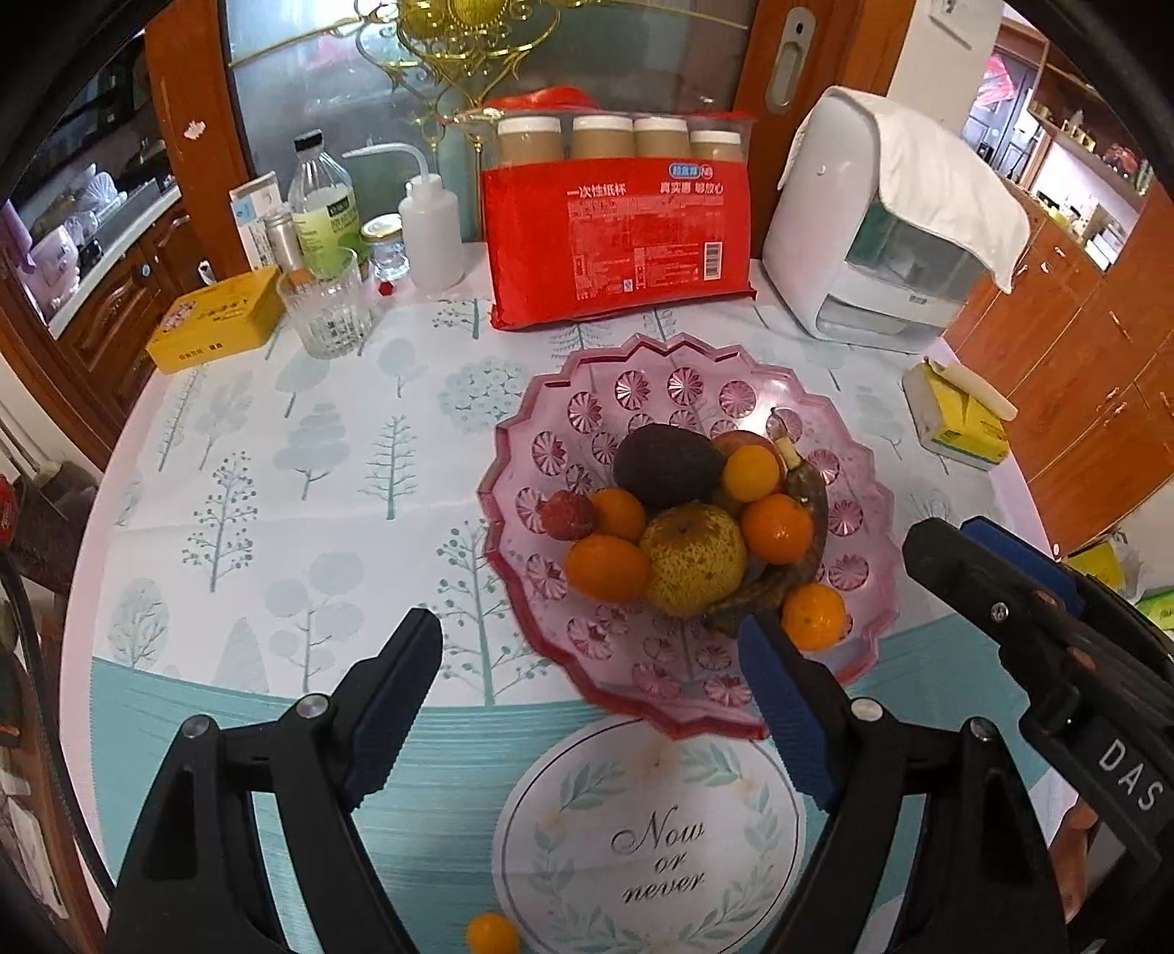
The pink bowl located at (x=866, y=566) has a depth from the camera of 26.1 cm.
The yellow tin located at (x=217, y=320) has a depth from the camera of 34.2 cm.
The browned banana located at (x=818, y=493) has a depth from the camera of 27.2 cm.
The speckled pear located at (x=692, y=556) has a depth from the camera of 24.6 cm.
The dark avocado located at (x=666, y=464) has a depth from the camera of 27.0 cm.
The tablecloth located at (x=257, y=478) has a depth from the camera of 31.0 cm.
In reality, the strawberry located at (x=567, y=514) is 3.2 cm wide.
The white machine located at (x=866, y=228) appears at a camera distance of 30.9 cm.
